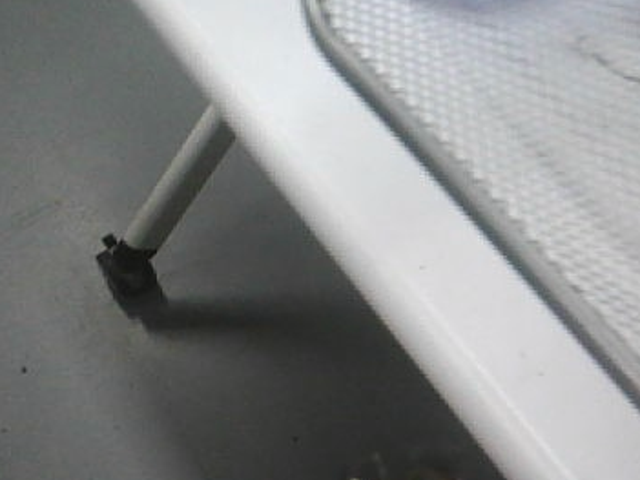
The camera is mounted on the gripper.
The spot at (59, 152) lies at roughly 1263 mm from the camera.
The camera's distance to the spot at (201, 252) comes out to 1177 mm.
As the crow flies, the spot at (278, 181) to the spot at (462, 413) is 95 mm.
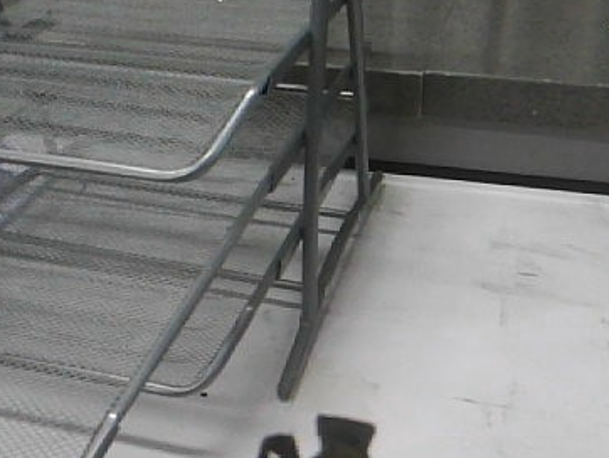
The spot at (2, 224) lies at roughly 646 mm from the camera.
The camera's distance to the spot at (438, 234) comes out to 641 mm.
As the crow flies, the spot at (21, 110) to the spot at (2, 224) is 210 mm.
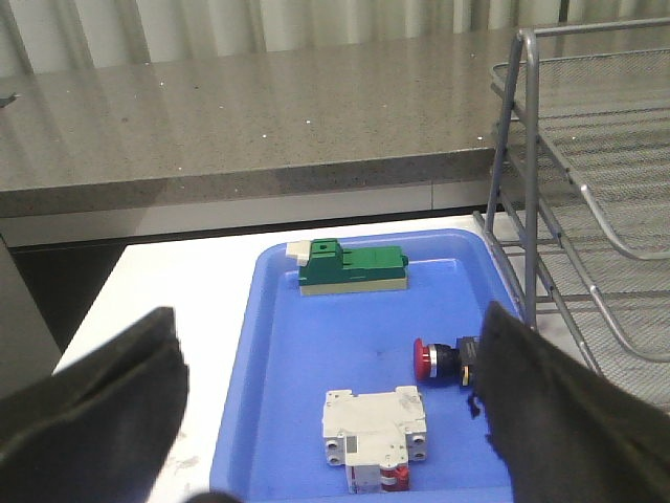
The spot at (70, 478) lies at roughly 71 mm from the camera.
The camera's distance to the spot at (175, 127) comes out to 812 mm.
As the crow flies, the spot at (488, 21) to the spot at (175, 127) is 769 mm.
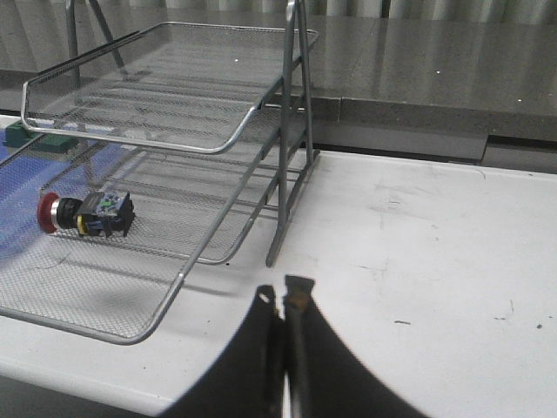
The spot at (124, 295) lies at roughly 459 mm from the camera.
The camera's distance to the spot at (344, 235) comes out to 537 mm.
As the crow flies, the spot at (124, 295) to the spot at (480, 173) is 530 mm.
